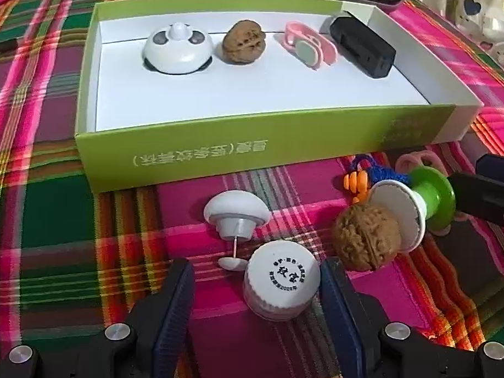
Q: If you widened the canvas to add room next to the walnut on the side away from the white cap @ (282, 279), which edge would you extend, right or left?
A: Right.
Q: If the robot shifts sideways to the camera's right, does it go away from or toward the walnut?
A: Toward.
